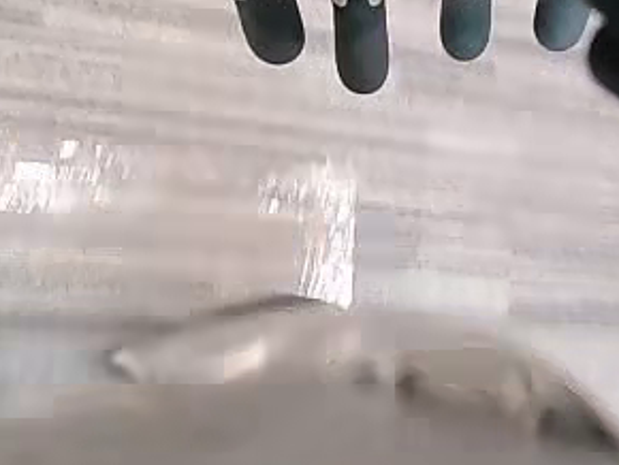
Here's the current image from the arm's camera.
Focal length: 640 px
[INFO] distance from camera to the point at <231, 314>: 0.554 metres
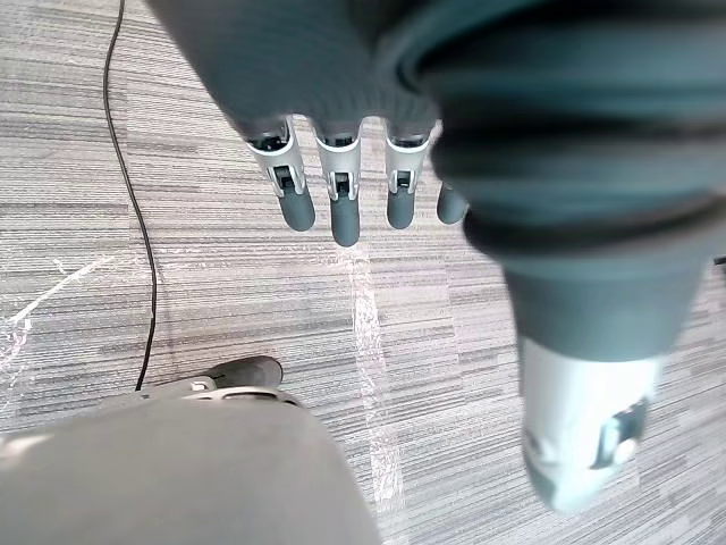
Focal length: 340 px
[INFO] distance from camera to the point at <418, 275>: 0.673 metres
